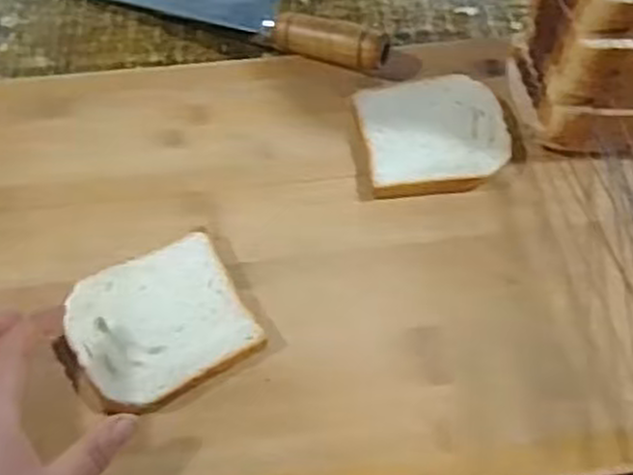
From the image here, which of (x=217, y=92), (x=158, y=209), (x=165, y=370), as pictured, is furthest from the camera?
(x=217, y=92)

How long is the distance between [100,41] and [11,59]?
0.07m

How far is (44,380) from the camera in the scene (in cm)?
45.9

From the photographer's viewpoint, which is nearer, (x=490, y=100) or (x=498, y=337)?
(x=498, y=337)

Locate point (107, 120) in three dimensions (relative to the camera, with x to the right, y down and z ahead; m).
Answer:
(-0.152, -0.085, 0.560)

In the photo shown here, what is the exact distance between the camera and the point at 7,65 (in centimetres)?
61.8

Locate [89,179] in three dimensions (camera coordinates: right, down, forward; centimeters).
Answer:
(-15.8, -4.1, 53.8)

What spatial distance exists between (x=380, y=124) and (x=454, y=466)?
0.24 m

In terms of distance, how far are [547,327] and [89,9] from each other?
451 millimetres

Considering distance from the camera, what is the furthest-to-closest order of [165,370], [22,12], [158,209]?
1. [22,12]
2. [158,209]
3. [165,370]

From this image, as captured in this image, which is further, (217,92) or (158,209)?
(217,92)

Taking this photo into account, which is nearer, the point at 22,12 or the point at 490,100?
the point at 490,100

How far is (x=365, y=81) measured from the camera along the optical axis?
0.59m

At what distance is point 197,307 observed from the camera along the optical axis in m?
0.47

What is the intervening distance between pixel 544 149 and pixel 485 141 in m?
0.05

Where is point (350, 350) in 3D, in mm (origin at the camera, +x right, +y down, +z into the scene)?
(21, 69, 473)

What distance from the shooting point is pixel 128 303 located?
0.47 metres

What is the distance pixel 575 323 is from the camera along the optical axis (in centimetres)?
48.3

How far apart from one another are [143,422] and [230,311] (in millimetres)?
81

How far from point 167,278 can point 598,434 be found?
10.66 inches

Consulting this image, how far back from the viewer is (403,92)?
0.56m

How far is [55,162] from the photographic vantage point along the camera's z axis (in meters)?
0.54

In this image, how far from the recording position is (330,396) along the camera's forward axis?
0.46m
